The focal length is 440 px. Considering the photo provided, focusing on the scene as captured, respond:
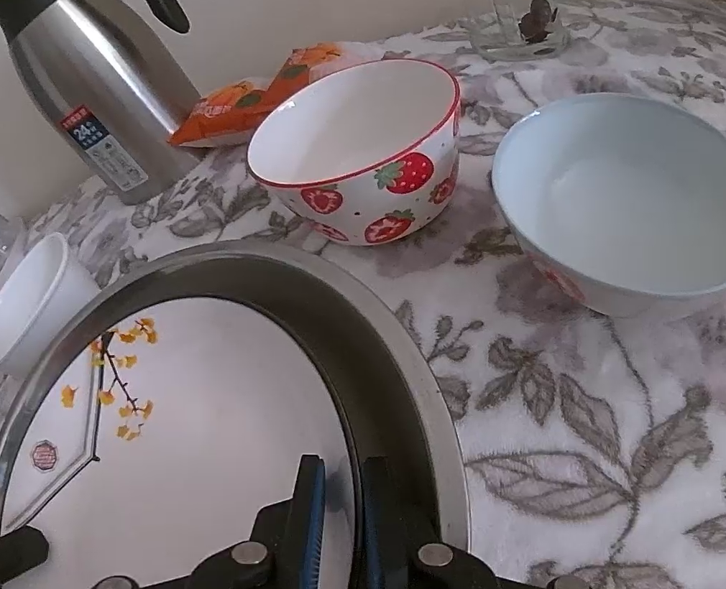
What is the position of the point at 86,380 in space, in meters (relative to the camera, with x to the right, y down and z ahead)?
(-0.133, 0.038, 0.180)

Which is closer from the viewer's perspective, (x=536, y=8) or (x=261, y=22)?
(x=536, y=8)

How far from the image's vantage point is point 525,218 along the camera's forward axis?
0.166 m

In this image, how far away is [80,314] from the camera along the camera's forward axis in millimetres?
191

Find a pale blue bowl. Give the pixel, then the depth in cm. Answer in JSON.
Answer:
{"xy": [630, 198], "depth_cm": 17.0}

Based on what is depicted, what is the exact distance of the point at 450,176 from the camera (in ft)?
0.683

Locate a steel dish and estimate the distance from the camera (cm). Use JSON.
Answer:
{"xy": [396, 391], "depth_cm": 11.6}

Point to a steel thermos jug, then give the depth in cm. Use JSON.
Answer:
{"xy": [88, 68], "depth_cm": 27.5}

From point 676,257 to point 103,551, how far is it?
0.276 meters

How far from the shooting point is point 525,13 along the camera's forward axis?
27.1 cm

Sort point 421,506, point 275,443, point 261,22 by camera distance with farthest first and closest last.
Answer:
point 261,22
point 275,443
point 421,506

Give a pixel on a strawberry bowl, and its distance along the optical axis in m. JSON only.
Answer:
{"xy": [357, 148], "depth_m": 0.263}

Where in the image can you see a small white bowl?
[34, 302]

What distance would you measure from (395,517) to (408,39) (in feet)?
1.388

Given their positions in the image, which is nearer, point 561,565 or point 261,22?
point 561,565

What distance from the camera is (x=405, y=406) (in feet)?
0.371

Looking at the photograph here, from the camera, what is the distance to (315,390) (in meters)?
0.132

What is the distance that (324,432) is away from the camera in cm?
12.6

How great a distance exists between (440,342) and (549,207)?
7.7 cm

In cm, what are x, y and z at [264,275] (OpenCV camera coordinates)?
(-3.7, -0.7, 16.2)

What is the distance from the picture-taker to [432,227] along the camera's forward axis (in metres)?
0.225

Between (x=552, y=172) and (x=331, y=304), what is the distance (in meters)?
0.117
